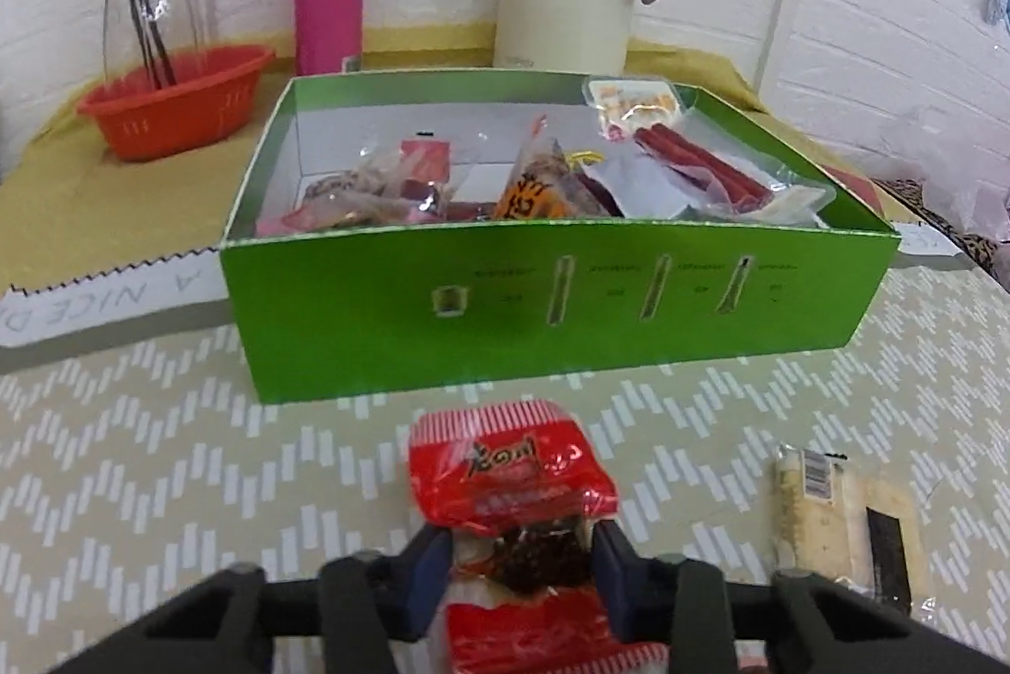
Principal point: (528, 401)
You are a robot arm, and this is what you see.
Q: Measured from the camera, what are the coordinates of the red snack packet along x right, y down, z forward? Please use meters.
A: (-0.007, 0.024, 0.152)
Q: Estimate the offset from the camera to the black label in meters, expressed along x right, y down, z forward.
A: (0.117, 0.055, 0.160)
